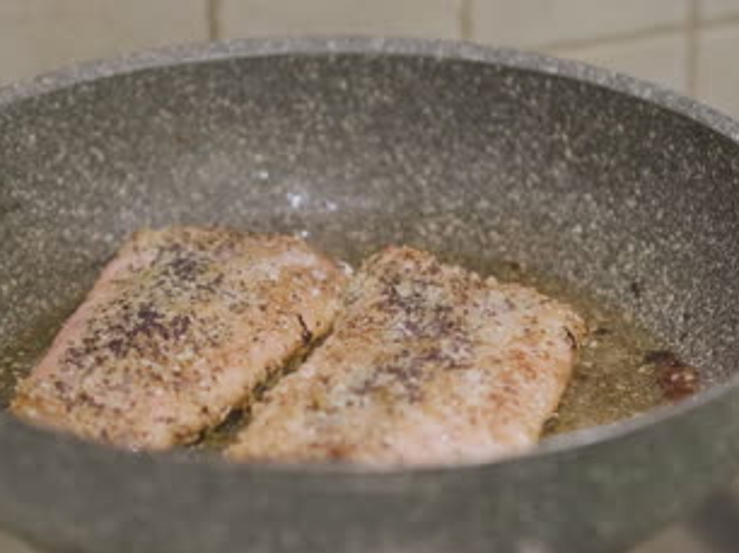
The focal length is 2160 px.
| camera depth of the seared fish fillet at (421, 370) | 58.0 cm |
